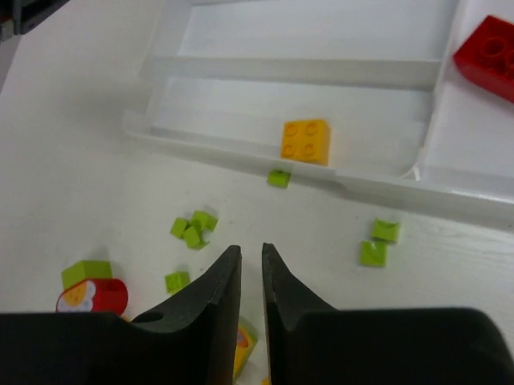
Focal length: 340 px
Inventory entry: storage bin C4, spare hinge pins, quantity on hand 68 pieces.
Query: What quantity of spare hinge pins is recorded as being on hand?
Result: The recorded quantity on hand is 68 pieces.
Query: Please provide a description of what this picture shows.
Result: The picture shows a dark gripper above a pale surface on which small green cubes and other colourful pieces are scattered near a white compartmented tray holding toy bricks.
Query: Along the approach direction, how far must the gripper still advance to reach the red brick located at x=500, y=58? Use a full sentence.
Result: Counting only the direction the gripper points, the red brick located at x=500, y=58 is ahead of the jaw tips by 115 mm.
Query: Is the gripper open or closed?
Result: The gripper is slightly open, with a narrow gap between its fingers.
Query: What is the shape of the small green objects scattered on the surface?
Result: Small cubes.
